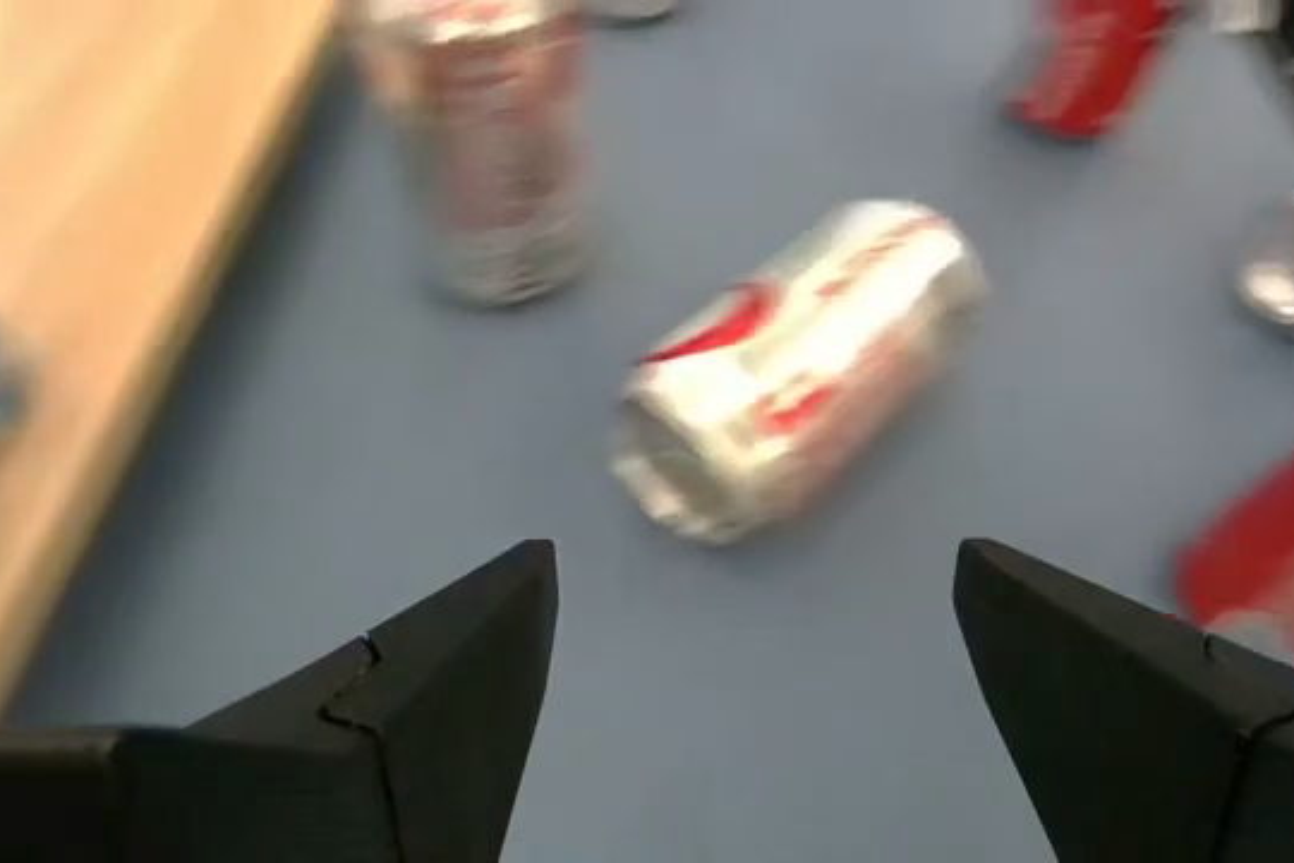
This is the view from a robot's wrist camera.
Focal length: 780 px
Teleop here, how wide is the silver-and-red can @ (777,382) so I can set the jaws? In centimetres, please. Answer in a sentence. The physical width of the silver-and-red can @ (777,382) comes out to 6.1 centimetres.
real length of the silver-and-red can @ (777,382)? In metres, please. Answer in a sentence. From one end to the other, the silver-and-red can @ (777,382) is roughly 0.134 metres.
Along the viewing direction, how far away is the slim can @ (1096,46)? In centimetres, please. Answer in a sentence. The camera is separated from the slim can @ (1096,46) by 35.4 centimetres.
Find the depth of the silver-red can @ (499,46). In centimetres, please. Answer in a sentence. In this image, the depth of the silver-red can @ (499,46) is roughly 21.3 centimetres.
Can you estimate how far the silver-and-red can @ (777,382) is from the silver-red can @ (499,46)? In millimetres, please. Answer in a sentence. The vector from the silver-red can @ (499,46) to the silver-and-red can @ (777,382) has a length of 120 millimetres.
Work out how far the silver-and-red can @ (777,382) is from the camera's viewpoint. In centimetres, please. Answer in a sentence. The depth of the silver-and-red can @ (777,382) is 20.9 centimetres.
